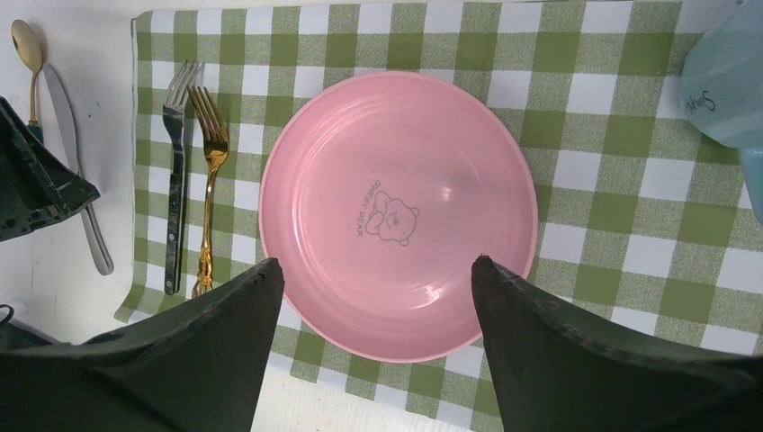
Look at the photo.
| fingertip plane to the plate at (399, 193) | 0.12 m |
| distance camera to the gold fork at (208, 112) | 0.33 m |
| left or right the gold fork at (208, 112) | Left |
| range to the light blue mug at (722, 80) from gripper tips | 0.16 m |
| the silver knife at (102, 258) lateral position vs fingertips | Left by 0.29 m |
| the plate at (399, 193) side relative to gripper (left/right) | Right |
